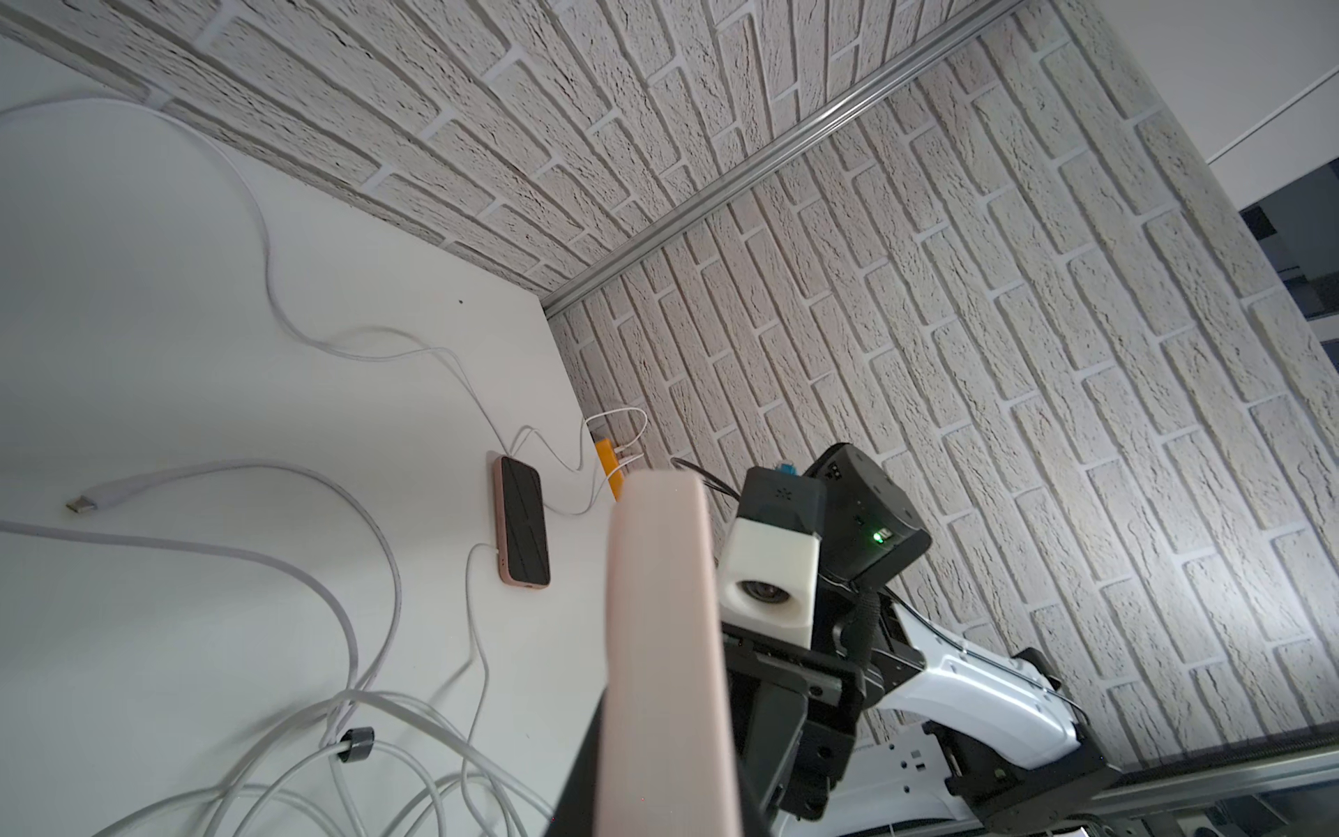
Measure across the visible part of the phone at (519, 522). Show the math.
Physical size ≈ 14.3 cm
Edges: (515, 460), (525, 586)
Size in the image = √((525 - 515)² + (586 - 460)²) = 126 px
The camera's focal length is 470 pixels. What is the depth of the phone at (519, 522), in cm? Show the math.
Depth = focal length · physical size / size in the image = 470 · 14.3 / 126 = 53.3 cm
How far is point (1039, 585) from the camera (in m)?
0.67
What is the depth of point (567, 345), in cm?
90.7
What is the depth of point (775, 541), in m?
0.17
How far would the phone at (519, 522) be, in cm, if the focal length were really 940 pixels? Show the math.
Depth = focal length · physical size / size in the image = 940 · 14.3 / 126 = 106.7 cm
